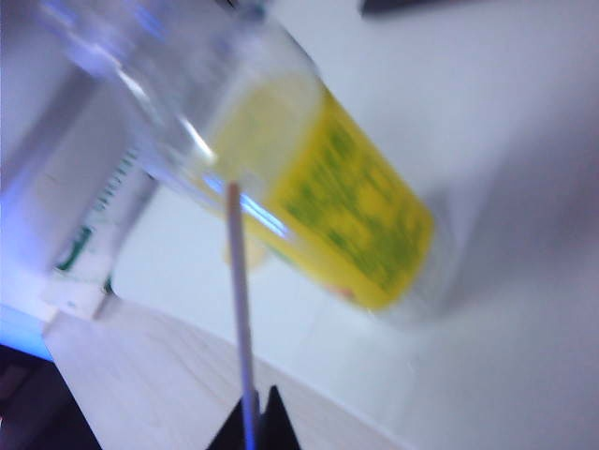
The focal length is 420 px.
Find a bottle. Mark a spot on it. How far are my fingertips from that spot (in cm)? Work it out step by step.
Where the fingertips would meet: pixel (265, 389), depth ≈ 9.6 cm
Bottle: pixel (227, 102), depth ≈ 12.7 cm
Ahead = object depth - fingertip depth = 12.7 - 9.6 = 3.1 cm
Right of the fingertips ≈ -1.4 cm
Down from the fingertips ≈ -7.3 cm
Straight-line distance = √(ahead² + right² + down²) = √(3.1² + (-1.4)² + (-7.3)²) = 8.1 cm
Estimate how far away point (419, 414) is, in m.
0.177
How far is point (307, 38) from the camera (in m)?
0.429
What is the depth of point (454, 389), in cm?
17.3
